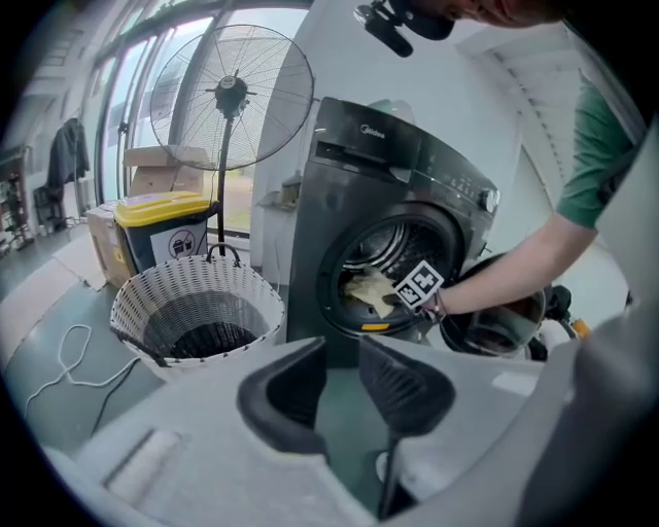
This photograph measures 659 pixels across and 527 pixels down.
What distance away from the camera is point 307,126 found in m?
0.735

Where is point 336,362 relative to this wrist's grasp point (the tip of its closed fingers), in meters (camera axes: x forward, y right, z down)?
(0.405, -0.001, 0.328)

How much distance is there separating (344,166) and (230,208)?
1363 millimetres

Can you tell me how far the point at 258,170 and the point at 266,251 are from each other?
514mm

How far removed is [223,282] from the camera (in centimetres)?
47.1

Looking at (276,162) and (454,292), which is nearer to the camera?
(454,292)

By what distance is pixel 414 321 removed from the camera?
0.504 meters

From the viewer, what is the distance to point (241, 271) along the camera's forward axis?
0.443 m

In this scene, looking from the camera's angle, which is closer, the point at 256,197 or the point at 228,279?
the point at 228,279

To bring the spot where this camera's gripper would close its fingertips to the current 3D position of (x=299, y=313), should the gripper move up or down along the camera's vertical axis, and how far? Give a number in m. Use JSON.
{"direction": "down", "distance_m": 0.092}

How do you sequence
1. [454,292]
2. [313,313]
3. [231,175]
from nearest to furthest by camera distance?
[454,292] < [313,313] < [231,175]

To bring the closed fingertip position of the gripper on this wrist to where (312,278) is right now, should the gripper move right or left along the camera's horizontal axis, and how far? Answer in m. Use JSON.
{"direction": "left", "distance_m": 0.059}

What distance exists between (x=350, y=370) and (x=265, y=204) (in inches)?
34.96

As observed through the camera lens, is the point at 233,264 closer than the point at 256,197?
Yes

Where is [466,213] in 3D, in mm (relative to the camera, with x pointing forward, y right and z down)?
(325, 348, -123)

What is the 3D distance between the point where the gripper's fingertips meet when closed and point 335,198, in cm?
24.6

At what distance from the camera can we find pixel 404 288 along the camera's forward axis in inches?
13.05

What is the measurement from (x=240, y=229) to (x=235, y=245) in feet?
0.509

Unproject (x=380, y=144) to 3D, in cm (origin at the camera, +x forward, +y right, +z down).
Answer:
(24.5, 8.6, -21.8)

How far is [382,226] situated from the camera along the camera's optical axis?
31.9 centimetres

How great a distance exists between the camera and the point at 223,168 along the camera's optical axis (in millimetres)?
608

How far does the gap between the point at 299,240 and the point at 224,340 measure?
0.527 metres

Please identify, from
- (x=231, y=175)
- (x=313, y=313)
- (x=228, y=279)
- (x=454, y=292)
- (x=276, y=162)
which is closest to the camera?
(x=454, y=292)

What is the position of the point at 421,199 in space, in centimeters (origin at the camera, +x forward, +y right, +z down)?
(29.5, 18.7, -13.2)

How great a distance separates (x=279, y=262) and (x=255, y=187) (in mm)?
508

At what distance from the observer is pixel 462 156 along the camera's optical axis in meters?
0.261

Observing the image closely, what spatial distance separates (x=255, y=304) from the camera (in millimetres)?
452
